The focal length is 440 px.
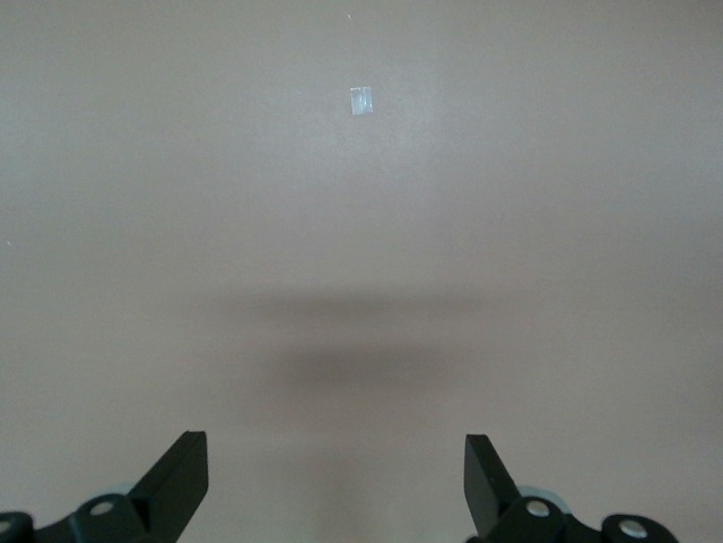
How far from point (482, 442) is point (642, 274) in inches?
20.59

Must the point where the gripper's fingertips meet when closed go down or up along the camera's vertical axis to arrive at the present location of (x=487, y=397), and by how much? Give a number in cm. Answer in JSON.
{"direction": "down", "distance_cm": 10.0}

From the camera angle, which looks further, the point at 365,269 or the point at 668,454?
the point at 668,454

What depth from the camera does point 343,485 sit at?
0.613 meters

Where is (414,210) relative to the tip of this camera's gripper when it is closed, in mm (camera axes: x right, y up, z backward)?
(71, 143, -378)

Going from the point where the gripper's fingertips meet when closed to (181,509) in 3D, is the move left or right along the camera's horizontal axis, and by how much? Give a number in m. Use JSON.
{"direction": "left", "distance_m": 0.045}

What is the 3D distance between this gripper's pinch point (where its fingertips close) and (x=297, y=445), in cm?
47.7

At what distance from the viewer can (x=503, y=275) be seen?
1.823ft

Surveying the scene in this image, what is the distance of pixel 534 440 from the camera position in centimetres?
59.6

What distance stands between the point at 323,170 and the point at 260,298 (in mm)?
181

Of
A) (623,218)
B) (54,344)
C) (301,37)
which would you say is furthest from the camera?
(54,344)

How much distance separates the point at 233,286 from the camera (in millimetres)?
562

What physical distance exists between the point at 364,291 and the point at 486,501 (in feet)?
1.452

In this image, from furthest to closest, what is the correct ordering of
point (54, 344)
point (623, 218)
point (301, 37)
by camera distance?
1. point (54, 344)
2. point (623, 218)
3. point (301, 37)

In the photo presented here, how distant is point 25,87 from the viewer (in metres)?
0.519

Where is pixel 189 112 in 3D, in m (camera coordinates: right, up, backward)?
(-0.211, 0.197, -0.523)

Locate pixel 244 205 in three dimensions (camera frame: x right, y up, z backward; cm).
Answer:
(-14.9, 8.8, -54.3)

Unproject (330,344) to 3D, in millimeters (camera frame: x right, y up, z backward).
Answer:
(-45, -89, -574)

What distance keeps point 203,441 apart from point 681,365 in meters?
0.638

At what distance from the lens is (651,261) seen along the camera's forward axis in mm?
550

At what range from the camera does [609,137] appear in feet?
1.717

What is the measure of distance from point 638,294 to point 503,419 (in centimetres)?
23.9

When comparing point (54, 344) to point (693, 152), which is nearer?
point (693, 152)

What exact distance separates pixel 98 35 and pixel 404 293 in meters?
0.475

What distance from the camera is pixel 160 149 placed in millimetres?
531

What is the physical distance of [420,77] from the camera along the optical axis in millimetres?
513
